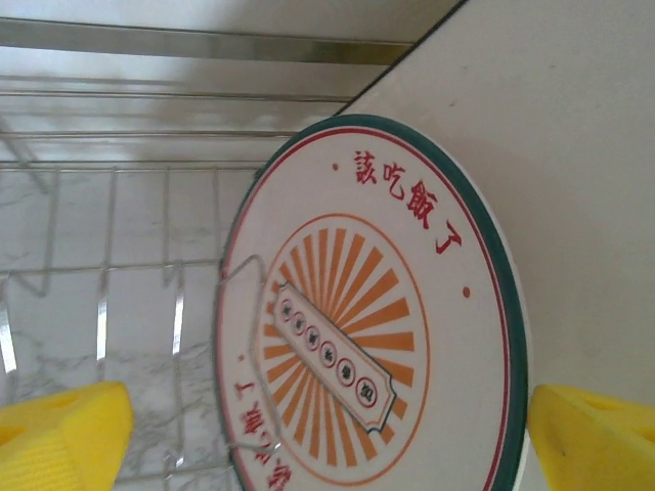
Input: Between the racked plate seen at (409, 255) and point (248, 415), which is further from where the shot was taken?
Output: It's point (248, 415).
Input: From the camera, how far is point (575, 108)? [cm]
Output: That's 11cm.
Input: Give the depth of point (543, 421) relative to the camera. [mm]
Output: It's 88mm away.
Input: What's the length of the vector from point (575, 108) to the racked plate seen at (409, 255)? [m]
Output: ~0.06m
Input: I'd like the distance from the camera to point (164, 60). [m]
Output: Around 0.19m.
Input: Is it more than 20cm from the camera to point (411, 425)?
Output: No
